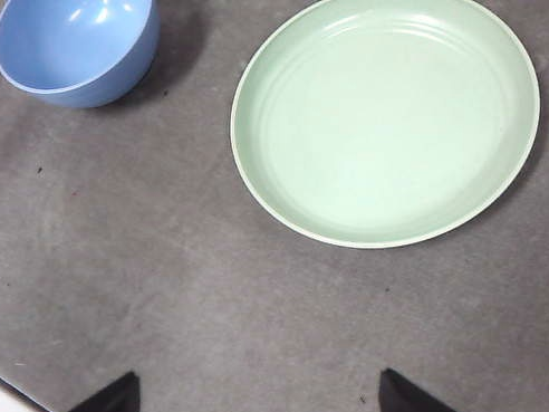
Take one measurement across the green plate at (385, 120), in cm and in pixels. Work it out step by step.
True size: about 19.8 cm
Edge pixels: (231, 123), (537, 123)
Apparent size = 537 - 231 = 306 px
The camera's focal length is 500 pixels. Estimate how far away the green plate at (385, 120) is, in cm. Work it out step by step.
Depth = focal length * true size / apparent size = 500 * 19.8 / 306 = 32.4 cm
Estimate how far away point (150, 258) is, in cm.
37.3
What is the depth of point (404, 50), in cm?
37.0
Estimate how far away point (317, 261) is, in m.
0.343
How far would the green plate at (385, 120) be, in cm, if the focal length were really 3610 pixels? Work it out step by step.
Depth = focal length * true size / apparent size = 3610 * 19.8 / 306 = 233.6 cm
